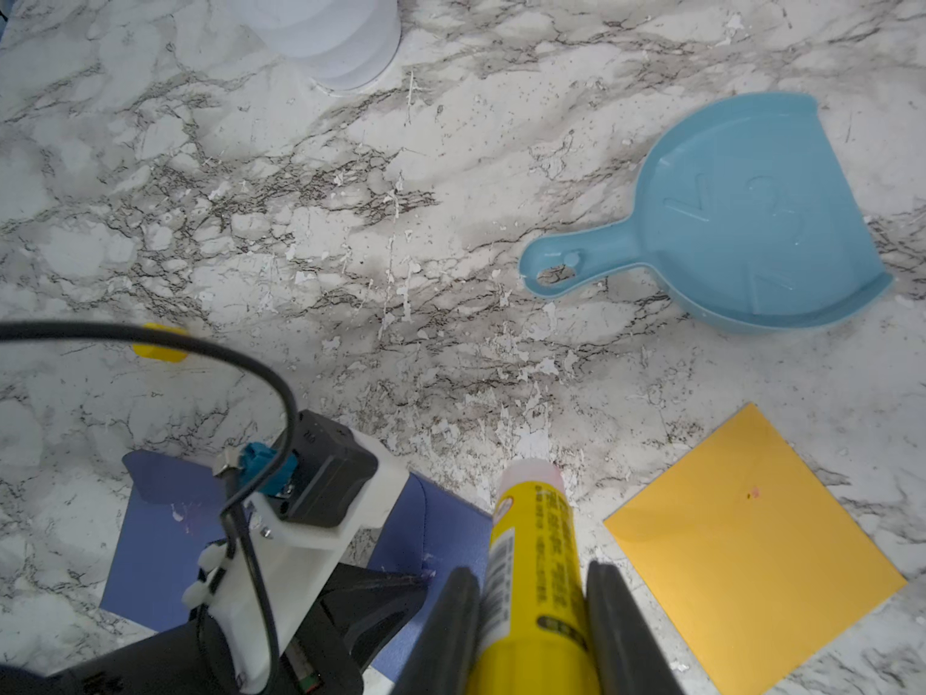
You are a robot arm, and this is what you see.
After turning this image a quarter turn counterclockwise, is the yellow envelope at x=764, y=572 below or above the blue envelope at x=437, y=532?
above
To place a cup beside the yellow envelope at x=764, y=572 on the side away from the blue envelope at x=437, y=532, should it go right or left of the yellow envelope at x=764, y=572 in the image?
right
